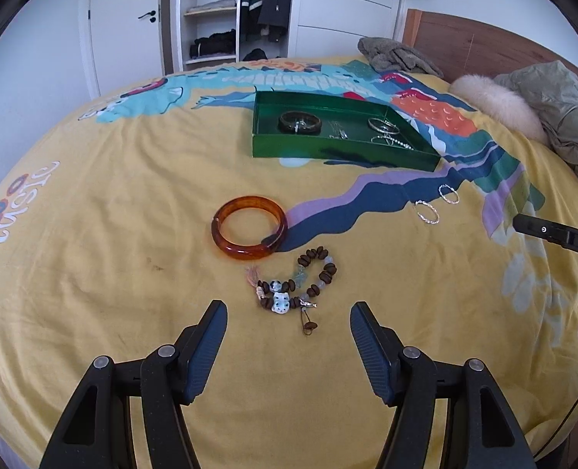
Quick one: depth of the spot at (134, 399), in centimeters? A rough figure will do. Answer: Roughly 12 centimeters.
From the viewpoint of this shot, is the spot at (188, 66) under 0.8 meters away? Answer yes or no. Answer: No.
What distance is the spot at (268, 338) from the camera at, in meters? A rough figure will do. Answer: Roughly 0.16 meters.
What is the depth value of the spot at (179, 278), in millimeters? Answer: Roughly 190 millimeters.
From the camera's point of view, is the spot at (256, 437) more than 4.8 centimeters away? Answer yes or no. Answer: Yes.
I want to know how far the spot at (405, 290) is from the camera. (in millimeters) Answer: Roughly 195 millimeters.
